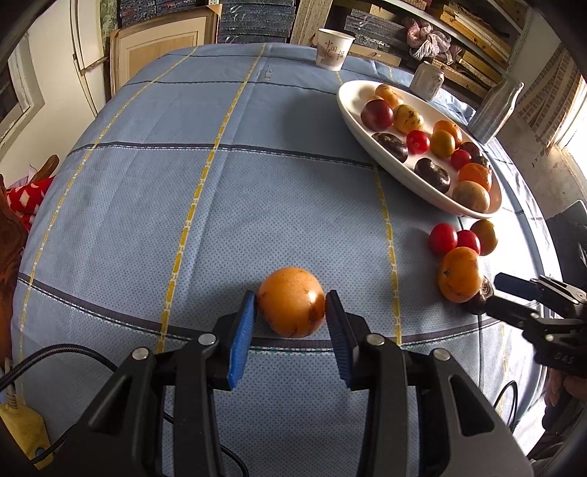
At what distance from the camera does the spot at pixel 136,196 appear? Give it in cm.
15.5 cm.
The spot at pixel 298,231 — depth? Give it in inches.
6.5 in.
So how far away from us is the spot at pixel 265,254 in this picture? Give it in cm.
15.2 cm.
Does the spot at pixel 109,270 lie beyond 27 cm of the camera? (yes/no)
No.
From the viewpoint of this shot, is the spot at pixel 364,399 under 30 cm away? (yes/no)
Yes.
